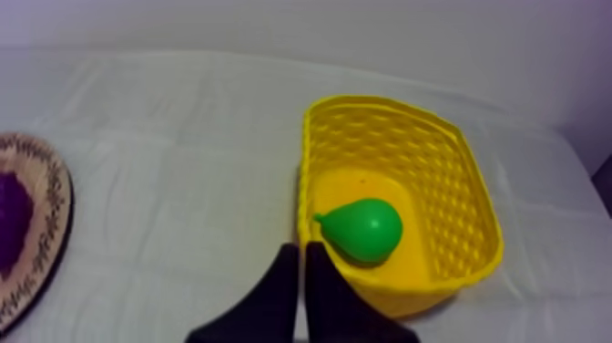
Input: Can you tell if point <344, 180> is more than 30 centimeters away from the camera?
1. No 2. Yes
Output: 2
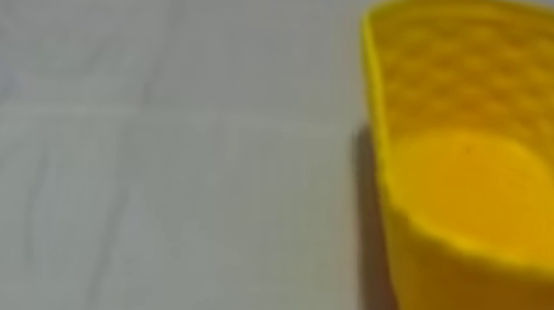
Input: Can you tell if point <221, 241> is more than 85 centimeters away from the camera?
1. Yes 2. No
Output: 2
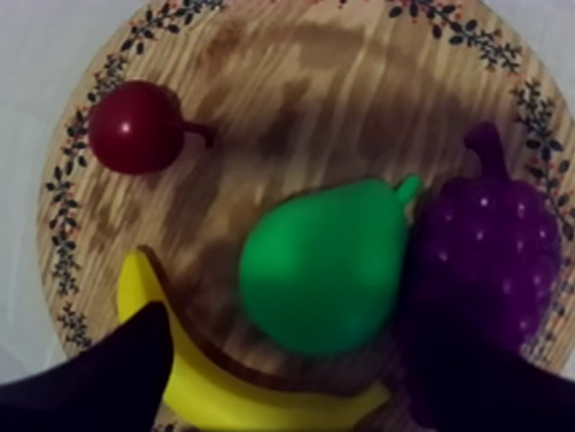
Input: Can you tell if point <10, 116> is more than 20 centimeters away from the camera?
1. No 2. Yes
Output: 2
